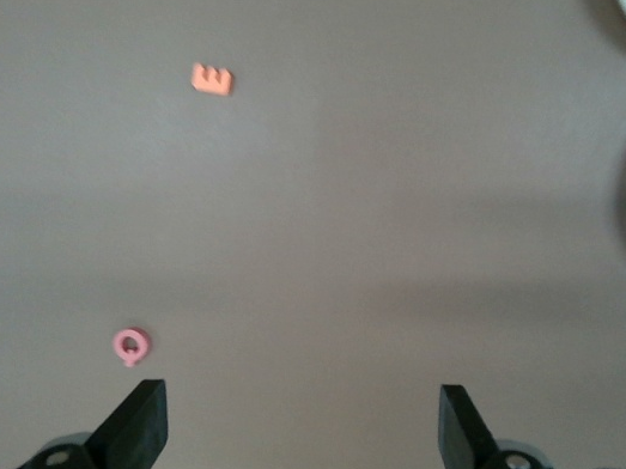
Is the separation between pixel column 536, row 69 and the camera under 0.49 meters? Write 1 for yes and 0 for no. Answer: 1
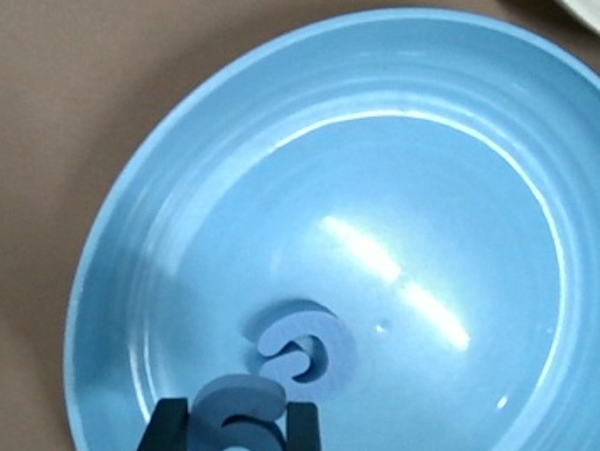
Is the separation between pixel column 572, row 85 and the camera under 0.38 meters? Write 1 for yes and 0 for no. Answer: 1
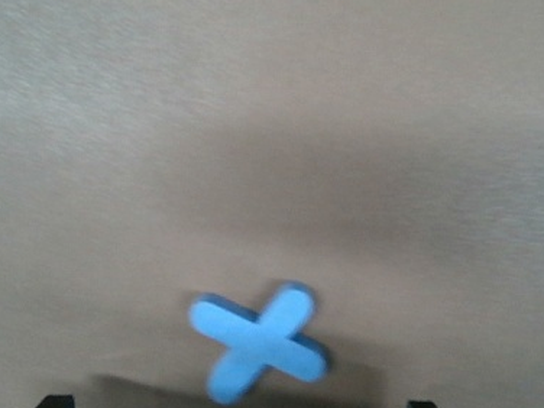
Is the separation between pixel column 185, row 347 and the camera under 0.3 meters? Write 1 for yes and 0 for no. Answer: 1
